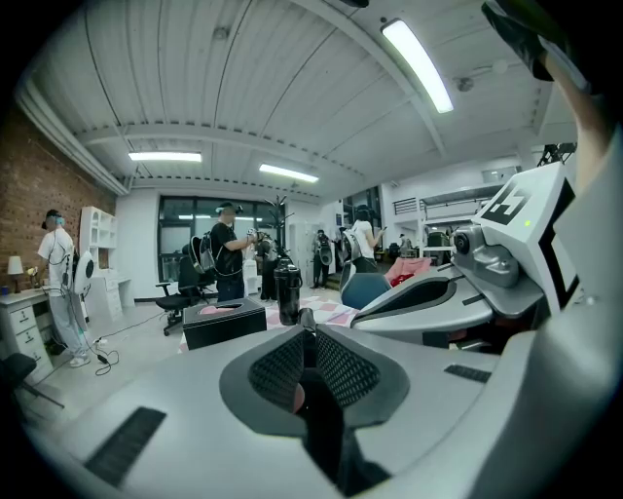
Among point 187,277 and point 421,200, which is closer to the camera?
point 187,277

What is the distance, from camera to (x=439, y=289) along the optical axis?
0.336ft

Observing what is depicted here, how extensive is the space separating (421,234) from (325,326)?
8.728 feet

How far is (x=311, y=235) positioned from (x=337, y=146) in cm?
249.6

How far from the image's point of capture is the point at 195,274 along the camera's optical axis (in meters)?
1.89

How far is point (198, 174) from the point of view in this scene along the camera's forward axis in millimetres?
2743

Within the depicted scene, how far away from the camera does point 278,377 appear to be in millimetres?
68

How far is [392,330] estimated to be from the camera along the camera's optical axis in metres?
0.09

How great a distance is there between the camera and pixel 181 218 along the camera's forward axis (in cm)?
301.2

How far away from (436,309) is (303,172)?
298.1 cm

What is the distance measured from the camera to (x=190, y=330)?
0.25 m

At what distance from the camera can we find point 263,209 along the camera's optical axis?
420.6 centimetres

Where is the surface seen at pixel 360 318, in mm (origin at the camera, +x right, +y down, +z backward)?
(45, 60, -122)

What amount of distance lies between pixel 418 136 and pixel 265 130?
245.1cm

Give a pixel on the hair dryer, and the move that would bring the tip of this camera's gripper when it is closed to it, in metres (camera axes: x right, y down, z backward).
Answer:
(307,317), offset (-0.017, 0.152, -0.330)

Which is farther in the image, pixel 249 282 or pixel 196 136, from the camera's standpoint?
pixel 249 282

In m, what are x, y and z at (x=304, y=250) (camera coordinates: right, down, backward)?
(-0.166, -0.022, -4.170)

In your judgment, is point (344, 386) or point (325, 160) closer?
point (344, 386)
